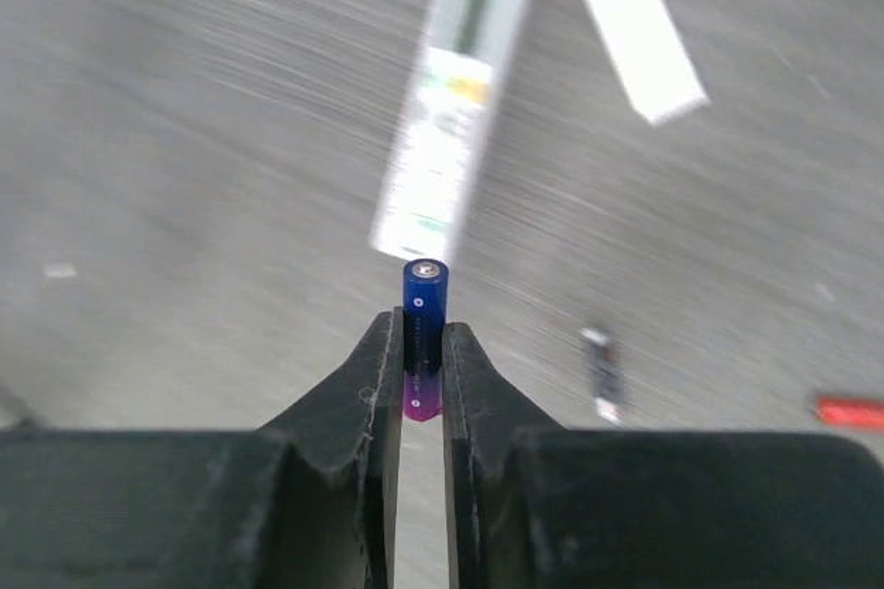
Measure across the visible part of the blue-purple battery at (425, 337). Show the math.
Physical size ≈ 3.9 cm
Endpoints: (425, 259), (425, 420)
Apparent size = 420 - 259 = 161 px
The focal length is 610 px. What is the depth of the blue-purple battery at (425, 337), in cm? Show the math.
Distance = focal length · physical size / apparent size = 610 · 3.9 / 161 = 14.8 cm
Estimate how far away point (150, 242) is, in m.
0.386
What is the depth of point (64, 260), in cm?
40.9
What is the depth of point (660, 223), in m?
0.289
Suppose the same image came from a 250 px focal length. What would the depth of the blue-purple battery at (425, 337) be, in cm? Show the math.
Distance = focal length · physical size / apparent size = 250 · 3.9 / 161 = 6.1 cm
